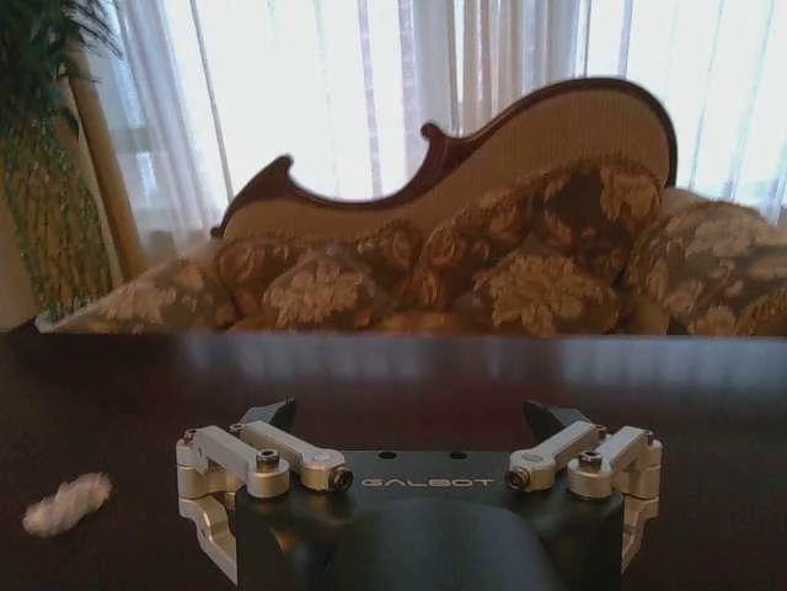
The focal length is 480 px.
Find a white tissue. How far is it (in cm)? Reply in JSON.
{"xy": [53, 516], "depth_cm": 34.7}
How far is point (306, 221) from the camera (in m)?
1.793
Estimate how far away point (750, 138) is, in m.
2.033
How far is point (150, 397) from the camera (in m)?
0.523
